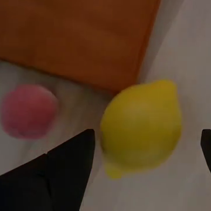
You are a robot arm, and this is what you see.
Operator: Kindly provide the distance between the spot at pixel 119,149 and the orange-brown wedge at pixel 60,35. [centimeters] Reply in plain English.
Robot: distance from the spot at pixel 119,149 to the orange-brown wedge at pixel 60,35 is roughly 7 cm
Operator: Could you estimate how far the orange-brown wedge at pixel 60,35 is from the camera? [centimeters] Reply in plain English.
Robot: The orange-brown wedge at pixel 60,35 has a depth from the camera of 11 cm.
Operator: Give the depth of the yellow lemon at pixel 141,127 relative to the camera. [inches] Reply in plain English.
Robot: Along the camera's viewing axis, the yellow lemon at pixel 141,127 is 3 in out.
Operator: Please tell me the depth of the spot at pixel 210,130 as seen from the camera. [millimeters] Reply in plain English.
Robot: In camera coordinates, the spot at pixel 210,130 has a depth of 94 mm.
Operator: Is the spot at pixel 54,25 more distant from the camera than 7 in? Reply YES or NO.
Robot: NO
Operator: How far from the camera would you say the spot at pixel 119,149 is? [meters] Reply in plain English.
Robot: The spot at pixel 119,149 appears at a camera distance of 0.09 m.
